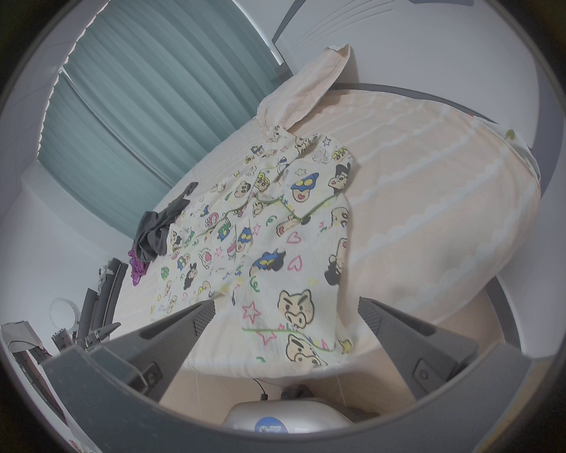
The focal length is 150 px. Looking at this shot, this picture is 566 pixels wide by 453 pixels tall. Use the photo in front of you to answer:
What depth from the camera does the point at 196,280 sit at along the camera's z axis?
0.298 meters

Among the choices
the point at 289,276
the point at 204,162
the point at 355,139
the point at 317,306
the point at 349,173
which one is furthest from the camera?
the point at 204,162

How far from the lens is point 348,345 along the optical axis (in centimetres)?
12.1

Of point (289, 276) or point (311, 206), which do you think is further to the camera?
point (311, 206)

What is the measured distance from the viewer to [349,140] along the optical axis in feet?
0.973

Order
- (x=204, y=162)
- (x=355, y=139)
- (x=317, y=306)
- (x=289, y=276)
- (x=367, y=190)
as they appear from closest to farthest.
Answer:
(x=317, y=306) < (x=289, y=276) < (x=367, y=190) < (x=355, y=139) < (x=204, y=162)

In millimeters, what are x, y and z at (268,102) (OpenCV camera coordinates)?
(-67, -617, 628)

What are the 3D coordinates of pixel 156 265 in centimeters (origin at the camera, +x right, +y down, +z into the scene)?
(-50.4, 15.6, 49.5)

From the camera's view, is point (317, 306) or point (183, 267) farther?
point (183, 267)

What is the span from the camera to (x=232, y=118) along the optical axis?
128.2 centimetres

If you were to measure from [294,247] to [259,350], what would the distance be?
14.3 cm

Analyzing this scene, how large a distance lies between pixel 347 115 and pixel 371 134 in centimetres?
15.1

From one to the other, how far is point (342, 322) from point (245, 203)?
29.3 cm

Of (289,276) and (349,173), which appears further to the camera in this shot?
(349,173)

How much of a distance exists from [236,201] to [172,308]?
303 mm

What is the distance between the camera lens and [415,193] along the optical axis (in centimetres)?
16.5

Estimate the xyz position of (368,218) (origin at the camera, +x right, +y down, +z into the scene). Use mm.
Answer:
(114, -11, 185)

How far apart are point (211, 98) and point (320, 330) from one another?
1.774 meters

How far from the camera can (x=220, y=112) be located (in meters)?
1.208

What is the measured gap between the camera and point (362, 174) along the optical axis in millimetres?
229

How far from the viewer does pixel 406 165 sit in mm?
191

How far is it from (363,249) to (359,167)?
154mm

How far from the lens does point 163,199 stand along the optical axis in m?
1.326
